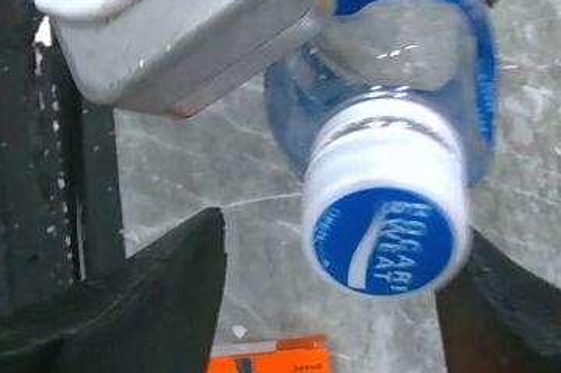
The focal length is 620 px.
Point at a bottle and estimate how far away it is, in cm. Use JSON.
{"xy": [384, 105], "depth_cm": 11.5}
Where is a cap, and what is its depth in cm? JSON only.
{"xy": [387, 234], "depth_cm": 10.1}
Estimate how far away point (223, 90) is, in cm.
10.9
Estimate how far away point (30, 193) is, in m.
0.408
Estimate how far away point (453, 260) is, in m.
0.103
